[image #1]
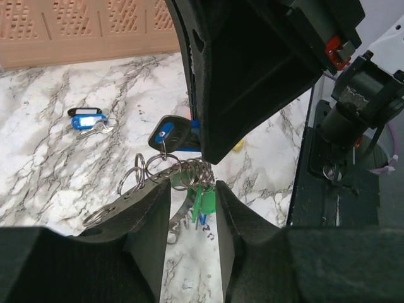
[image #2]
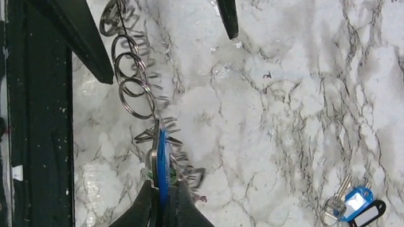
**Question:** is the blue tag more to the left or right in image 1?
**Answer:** left

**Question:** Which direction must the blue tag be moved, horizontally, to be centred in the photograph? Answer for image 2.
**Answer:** left

